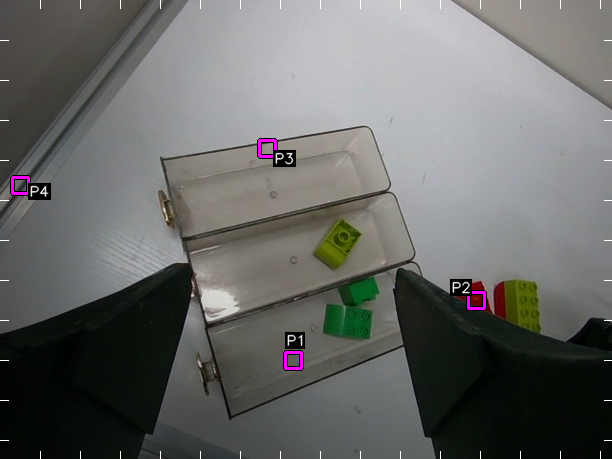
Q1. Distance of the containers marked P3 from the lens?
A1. 42.3 centimetres

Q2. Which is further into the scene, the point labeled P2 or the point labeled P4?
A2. the point labeled P2

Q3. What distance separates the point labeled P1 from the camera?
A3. 39.7 centimetres

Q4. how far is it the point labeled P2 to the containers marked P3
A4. 30.9 centimetres

